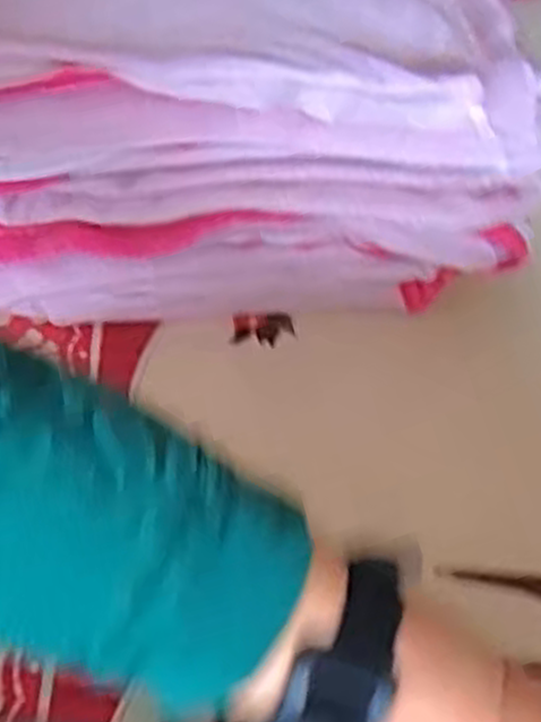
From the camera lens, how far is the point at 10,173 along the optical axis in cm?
59.5

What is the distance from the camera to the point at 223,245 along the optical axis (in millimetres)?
655

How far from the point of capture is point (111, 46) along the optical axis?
57.1cm

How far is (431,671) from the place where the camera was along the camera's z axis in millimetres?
308

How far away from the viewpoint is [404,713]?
304 millimetres

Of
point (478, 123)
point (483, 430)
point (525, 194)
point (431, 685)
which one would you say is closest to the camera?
point (431, 685)

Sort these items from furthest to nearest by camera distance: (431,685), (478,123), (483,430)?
(483,430) > (478,123) > (431,685)

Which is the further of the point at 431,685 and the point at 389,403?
the point at 389,403

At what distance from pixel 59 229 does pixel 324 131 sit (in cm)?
20.1

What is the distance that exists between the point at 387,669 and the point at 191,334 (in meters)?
0.452

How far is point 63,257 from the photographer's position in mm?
659

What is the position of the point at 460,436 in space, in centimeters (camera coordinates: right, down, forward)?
(14.5, 5.7, 72.4)

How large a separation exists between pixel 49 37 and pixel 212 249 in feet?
0.608

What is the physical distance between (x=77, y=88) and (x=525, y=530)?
45.2 centimetres

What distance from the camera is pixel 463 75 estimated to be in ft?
1.862

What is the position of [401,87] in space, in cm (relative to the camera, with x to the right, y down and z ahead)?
(8.1, -17.2, 57.0)

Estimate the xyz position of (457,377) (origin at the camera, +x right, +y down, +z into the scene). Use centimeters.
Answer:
(14.4, 1.2, 72.4)

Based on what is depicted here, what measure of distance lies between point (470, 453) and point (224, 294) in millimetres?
225

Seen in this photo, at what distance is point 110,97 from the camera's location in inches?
22.49

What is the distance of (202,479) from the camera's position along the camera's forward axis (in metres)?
0.286

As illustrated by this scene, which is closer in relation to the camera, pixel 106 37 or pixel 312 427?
pixel 106 37

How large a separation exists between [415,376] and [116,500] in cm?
48.5

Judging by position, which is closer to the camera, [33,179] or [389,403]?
[33,179]
